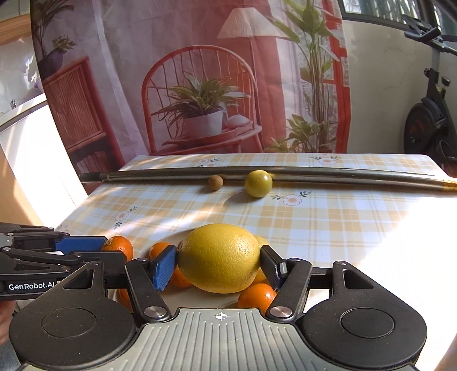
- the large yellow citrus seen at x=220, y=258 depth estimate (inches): 4.9
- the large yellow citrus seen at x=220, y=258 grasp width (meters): 0.052
